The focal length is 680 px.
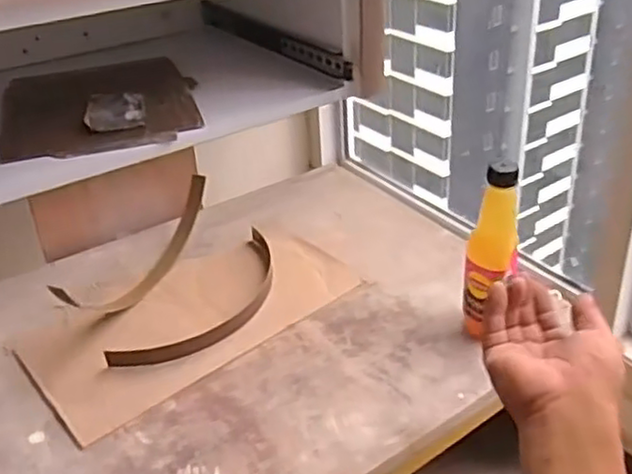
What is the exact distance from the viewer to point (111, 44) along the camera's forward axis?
123.7cm

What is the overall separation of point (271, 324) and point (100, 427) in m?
0.20

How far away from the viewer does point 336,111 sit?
1.57 metres

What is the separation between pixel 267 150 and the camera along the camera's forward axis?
154.4cm

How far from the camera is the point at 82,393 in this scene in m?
0.69

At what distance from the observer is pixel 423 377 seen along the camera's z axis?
2.256 feet

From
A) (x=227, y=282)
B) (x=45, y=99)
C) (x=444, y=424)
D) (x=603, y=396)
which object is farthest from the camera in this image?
(x=45, y=99)

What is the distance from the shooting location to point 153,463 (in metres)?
0.63

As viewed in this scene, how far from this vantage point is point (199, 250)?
35.68 inches

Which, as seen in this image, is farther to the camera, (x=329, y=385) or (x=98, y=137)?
(x=98, y=137)

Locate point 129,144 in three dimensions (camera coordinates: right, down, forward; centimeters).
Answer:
(-24.5, -12.3, 89.5)

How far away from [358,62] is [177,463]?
24.54 inches

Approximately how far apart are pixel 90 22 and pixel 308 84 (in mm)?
488

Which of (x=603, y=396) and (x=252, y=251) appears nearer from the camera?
(x=603, y=396)

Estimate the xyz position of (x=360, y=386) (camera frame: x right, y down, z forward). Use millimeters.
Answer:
(44, 146, 685)

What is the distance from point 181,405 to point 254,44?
0.71 meters

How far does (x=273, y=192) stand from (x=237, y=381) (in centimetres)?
40.5

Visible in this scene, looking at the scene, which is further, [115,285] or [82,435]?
[115,285]

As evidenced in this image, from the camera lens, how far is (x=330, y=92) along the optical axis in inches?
40.44

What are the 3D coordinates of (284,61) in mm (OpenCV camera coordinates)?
(-52, -289, 1099)

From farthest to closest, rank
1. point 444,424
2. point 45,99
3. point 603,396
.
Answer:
1. point 45,99
2. point 444,424
3. point 603,396

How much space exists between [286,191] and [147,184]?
0.21 metres

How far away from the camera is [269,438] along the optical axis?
0.64m
